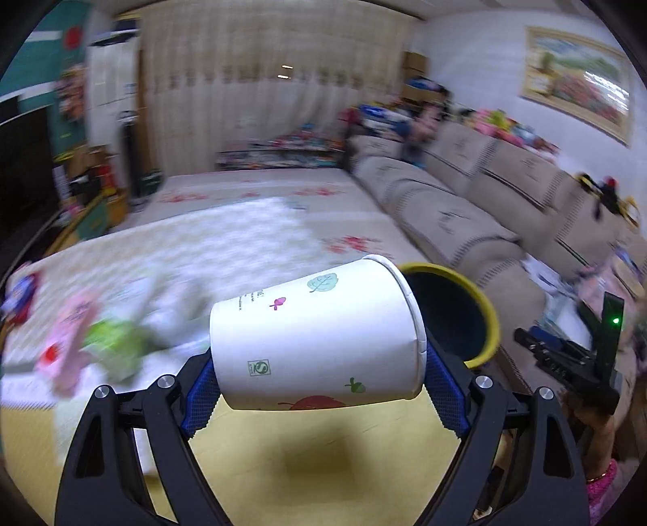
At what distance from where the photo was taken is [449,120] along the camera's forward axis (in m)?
1.835

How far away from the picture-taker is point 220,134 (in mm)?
2297

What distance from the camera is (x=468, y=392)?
0.062 m

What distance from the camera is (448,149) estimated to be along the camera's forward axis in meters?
1.751

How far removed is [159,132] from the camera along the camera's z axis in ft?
6.553

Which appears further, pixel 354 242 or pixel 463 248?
pixel 354 242

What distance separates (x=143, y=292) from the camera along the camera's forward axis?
21.2 cm

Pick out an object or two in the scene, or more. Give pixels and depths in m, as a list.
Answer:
- yellow-clothed counter [323,457]: 0.164 m

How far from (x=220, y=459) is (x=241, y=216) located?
0.359 m

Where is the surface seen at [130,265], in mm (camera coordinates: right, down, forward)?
(-296, -2, 301)

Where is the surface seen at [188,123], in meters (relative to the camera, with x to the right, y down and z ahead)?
(-1.445, -1.551, 2.074)

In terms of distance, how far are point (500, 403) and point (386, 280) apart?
2.71 inches

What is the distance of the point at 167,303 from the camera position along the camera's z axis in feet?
0.694

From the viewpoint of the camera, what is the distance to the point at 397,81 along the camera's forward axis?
2288mm

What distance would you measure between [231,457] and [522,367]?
994 mm

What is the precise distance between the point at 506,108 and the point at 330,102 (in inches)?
73.93

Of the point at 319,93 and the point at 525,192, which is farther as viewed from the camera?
the point at 319,93

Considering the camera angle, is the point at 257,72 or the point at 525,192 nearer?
the point at 525,192
